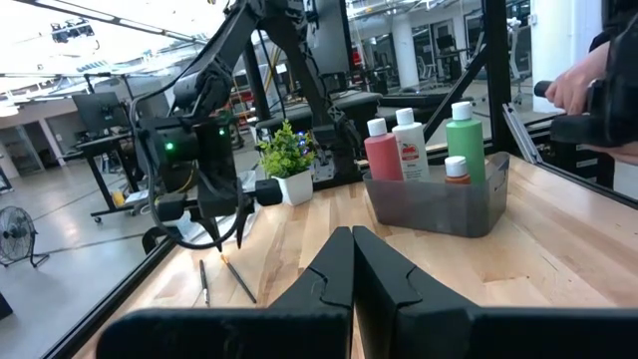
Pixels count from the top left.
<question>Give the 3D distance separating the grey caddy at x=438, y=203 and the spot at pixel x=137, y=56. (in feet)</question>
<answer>16.9 feet.</answer>
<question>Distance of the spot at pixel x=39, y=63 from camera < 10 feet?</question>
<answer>No.</answer>
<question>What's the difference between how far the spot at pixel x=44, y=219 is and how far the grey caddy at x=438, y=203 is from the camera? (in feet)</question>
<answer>12.9 feet.</answer>
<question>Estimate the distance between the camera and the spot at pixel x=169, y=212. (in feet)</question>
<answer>1.5 feet.</answer>
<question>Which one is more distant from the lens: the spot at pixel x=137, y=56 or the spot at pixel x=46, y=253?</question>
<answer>The spot at pixel x=137, y=56.</answer>
